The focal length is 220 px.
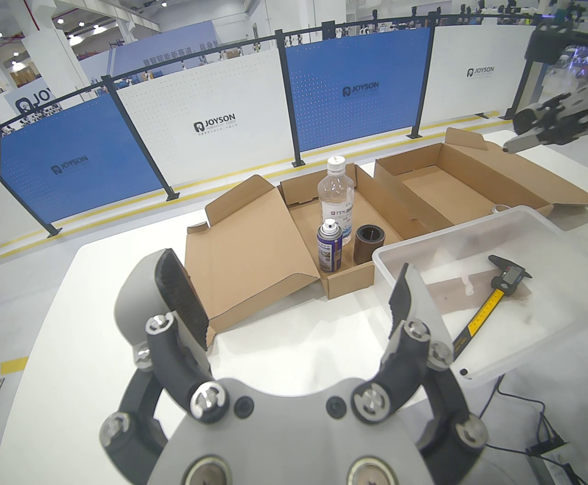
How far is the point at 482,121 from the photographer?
2572 mm

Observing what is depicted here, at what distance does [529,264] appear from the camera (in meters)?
0.373

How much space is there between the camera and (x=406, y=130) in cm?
266.2

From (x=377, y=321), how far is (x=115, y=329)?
1.634 feet

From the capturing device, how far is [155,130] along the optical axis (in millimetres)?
2069

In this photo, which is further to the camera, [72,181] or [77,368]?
[72,181]

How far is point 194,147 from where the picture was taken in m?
2.247

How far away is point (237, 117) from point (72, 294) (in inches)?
85.95

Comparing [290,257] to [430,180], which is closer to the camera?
[290,257]

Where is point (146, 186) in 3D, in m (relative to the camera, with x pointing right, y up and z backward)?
(-1.605, 0.738, -2.411)

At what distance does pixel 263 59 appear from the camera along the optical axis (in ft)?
6.143

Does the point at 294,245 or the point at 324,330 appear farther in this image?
the point at 294,245

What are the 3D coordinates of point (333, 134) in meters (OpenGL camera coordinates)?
(0.492, 1.321, -2.439)

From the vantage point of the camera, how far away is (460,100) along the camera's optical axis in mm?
2410

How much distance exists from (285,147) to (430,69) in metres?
1.708

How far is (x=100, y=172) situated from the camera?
219.6 cm

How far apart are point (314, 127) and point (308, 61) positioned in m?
0.585
